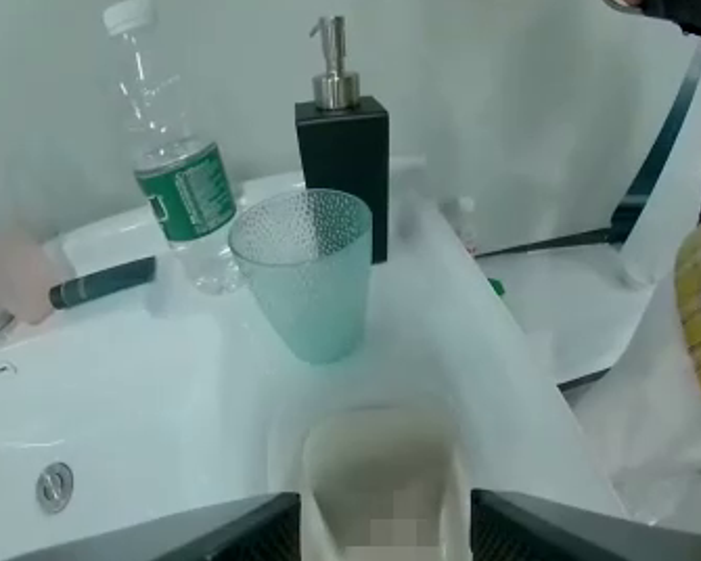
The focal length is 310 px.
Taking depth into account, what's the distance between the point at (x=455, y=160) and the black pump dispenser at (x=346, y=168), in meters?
Straight line: 0.403 meters.

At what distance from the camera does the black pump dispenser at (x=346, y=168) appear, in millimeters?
That's 227 millimeters.

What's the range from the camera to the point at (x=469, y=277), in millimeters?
The depth is 252 millimeters.

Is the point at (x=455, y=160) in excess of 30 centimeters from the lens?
yes

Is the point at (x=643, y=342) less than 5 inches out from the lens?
no

